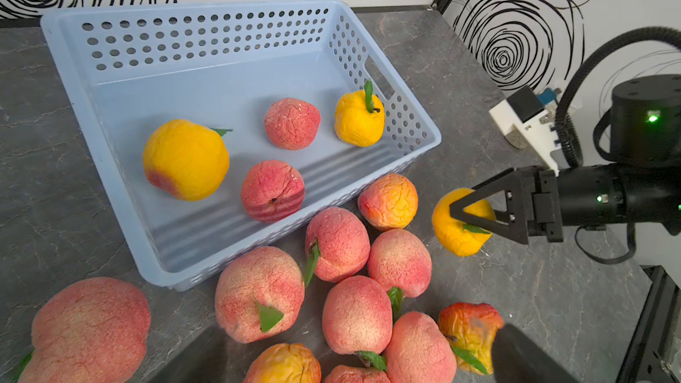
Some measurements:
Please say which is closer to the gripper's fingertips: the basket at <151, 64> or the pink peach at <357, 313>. the pink peach
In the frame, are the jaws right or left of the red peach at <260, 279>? right
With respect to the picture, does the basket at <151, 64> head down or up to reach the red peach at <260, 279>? down
